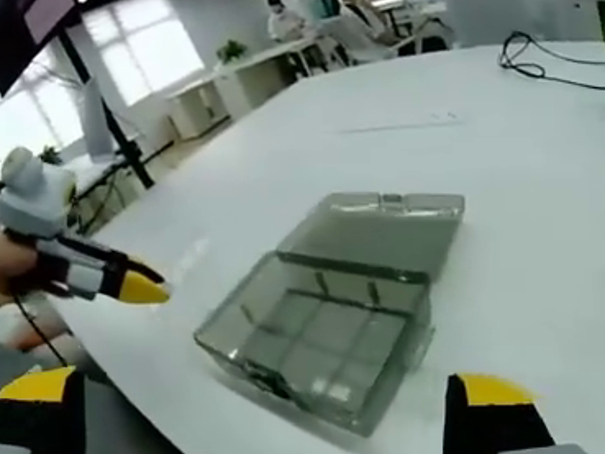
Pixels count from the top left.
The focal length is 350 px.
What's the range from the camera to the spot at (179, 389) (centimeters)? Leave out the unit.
28.4
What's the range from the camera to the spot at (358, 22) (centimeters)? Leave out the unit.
184.1
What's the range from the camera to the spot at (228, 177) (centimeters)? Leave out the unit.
68.5
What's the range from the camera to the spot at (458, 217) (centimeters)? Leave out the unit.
29.4
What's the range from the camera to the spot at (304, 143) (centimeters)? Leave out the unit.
68.5
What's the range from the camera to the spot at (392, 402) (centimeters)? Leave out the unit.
21.2
